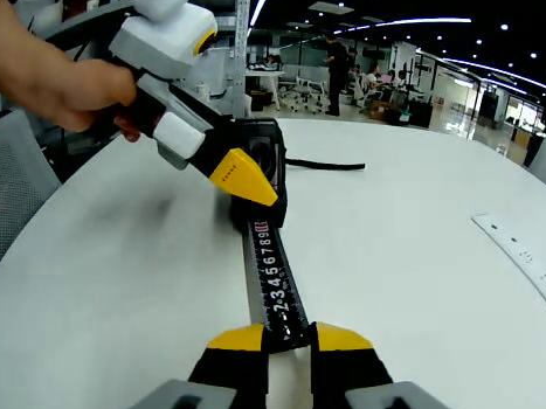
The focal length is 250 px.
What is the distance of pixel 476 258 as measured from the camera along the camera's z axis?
18.0cm

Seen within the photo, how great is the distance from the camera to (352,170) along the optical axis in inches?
13.20

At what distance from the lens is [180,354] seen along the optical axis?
11.7 centimetres

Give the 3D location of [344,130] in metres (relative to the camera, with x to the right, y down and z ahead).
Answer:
(0.158, -0.168, 0.522)

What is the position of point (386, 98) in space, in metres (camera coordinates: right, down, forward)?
(2.220, -2.136, 4.244)

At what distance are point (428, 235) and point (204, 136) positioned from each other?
224 millimetres

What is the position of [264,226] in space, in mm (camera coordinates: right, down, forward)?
(-6, 17, 194)

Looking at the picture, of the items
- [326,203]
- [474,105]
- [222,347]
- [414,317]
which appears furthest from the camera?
[474,105]

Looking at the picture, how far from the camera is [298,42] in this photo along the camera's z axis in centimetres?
514.4

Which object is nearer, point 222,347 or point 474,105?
point 222,347

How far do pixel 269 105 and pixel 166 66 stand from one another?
474.6 centimetres

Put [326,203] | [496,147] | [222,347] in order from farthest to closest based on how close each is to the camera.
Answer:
[496,147] → [326,203] → [222,347]

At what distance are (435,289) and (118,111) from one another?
29.0cm

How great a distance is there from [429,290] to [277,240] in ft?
0.41

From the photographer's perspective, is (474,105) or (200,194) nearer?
(200,194)

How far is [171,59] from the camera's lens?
13.5 cm

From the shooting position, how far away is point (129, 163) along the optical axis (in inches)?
13.59

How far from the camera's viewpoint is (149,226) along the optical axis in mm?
216

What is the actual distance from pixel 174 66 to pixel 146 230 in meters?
0.14

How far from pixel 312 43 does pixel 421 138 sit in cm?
584.7

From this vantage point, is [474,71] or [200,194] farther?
[474,71]

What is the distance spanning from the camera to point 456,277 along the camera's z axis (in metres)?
0.16

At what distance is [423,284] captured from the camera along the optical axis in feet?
0.53
